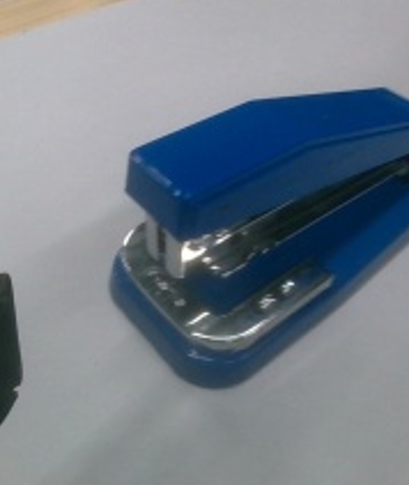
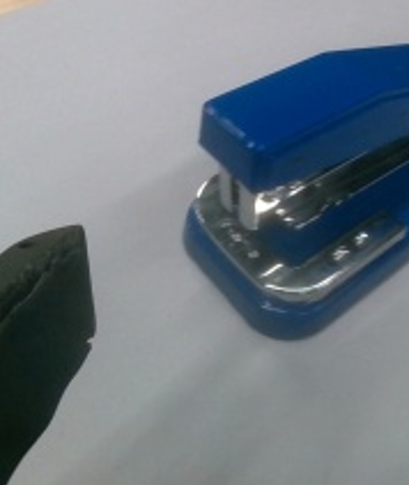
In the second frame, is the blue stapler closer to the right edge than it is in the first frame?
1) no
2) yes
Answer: 2)
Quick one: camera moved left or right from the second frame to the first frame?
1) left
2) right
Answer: 2)
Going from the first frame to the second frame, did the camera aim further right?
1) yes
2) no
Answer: 2)
